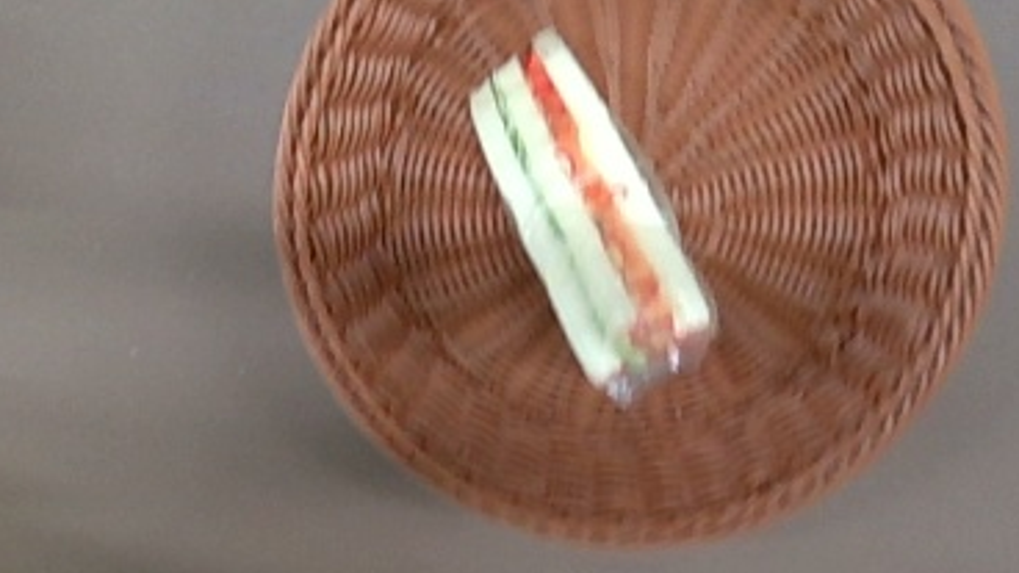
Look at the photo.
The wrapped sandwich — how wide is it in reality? Roughly 5.4 cm.
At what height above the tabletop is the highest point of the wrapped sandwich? Roughly 13.0 cm.
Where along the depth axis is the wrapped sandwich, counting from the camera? Roughly 39.9 cm.
